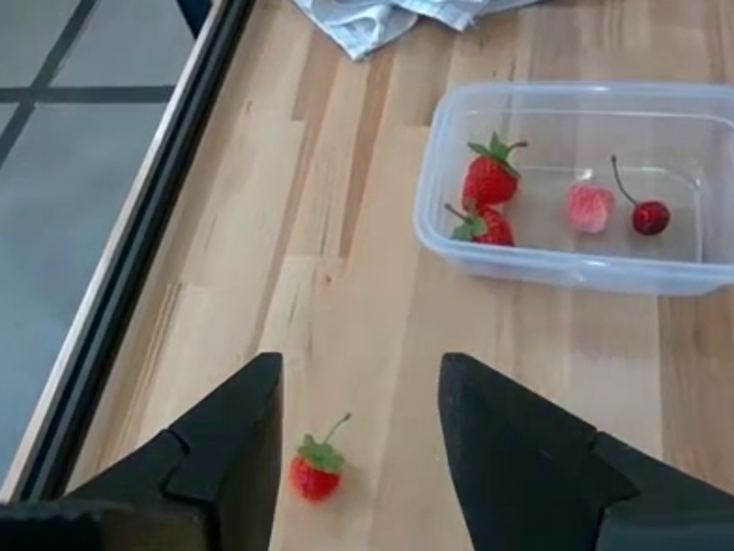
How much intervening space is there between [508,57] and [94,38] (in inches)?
80.81

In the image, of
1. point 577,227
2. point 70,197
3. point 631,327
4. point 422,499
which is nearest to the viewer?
point 422,499

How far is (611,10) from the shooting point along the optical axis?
45.6cm

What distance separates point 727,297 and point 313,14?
0.364 meters

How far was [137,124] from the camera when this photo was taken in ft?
5.882

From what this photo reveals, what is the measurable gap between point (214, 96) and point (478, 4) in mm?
216

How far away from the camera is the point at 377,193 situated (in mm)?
411

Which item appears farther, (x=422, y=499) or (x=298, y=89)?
(x=298, y=89)

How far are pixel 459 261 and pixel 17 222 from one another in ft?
5.560

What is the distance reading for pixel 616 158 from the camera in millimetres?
392

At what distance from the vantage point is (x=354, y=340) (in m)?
0.361

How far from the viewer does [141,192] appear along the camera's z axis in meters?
0.434

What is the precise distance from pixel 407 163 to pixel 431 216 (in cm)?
7.3

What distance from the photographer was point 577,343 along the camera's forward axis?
1.107 feet

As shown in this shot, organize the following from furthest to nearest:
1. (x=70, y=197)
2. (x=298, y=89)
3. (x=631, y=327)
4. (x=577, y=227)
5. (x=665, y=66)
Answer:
(x=70, y=197) > (x=298, y=89) > (x=665, y=66) > (x=577, y=227) > (x=631, y=327)

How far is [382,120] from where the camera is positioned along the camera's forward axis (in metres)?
0.442

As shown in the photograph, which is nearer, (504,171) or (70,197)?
(504,171)

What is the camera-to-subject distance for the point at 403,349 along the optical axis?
353 mm

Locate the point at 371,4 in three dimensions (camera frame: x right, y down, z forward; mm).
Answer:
(3, -215, 483)

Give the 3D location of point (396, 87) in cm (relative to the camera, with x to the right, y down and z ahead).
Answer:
(2.1, -14.0, 45.6)

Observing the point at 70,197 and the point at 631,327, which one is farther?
the point at 70,197

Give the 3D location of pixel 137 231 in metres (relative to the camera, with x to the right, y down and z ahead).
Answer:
(-0.163, -0.031, 0.418)

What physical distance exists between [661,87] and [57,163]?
181.2 cm
